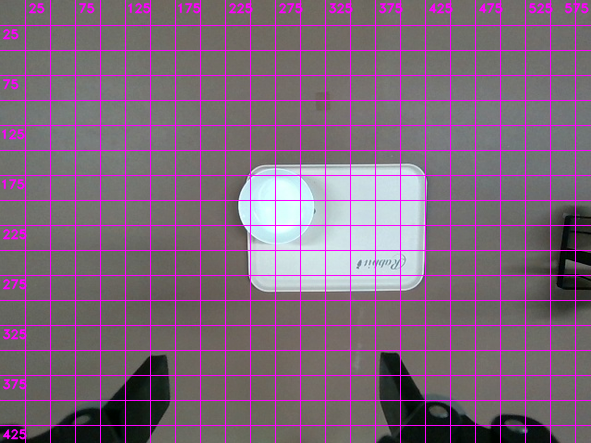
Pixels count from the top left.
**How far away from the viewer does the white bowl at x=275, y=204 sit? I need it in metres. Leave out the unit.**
0.595

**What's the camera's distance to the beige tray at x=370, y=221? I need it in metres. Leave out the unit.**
0.619

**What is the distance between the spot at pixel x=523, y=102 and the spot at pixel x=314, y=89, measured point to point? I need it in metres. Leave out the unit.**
0.351

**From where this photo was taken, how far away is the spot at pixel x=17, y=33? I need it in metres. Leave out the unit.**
0.583

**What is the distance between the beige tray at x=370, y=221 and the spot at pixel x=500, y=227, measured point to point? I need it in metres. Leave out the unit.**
0.228

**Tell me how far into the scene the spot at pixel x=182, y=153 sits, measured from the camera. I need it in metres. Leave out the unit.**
0.606

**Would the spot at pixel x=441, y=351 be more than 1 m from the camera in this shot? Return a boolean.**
false

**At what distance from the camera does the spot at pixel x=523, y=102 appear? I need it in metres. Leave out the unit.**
0.594

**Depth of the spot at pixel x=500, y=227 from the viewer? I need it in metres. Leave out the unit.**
0.622

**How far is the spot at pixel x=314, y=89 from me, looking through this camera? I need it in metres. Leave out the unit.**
0.592

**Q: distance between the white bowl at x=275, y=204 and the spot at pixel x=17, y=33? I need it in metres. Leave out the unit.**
0.506

